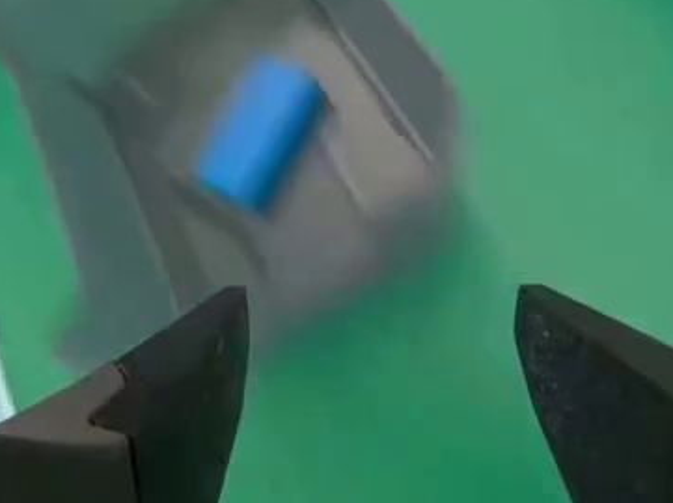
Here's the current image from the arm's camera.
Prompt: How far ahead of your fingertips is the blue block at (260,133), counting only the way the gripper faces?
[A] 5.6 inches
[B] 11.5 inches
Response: [A] 5.6 inches

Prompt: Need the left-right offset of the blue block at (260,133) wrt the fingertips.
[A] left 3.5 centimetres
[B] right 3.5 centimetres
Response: [A] left 3.5 centimetres

